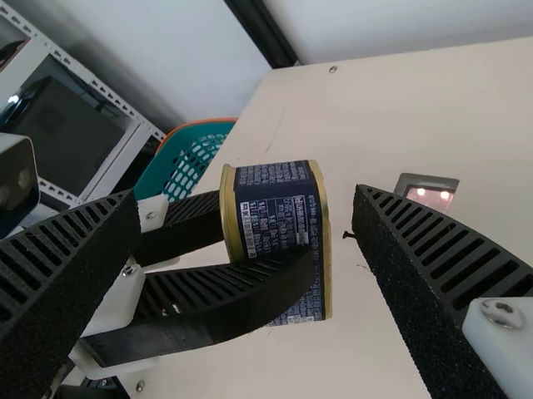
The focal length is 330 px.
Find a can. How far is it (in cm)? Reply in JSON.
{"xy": [272, 203], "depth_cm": 15.1}
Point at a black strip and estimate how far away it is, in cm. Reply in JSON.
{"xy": [265, 24], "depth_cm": 59.5}
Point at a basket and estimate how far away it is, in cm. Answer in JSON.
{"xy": [186, 153], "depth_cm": 91.1}
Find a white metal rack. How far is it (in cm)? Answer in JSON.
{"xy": [39, 47], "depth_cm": 102.9}
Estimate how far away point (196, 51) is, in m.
0.840
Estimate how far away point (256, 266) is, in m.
0.154
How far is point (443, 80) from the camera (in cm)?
41.3
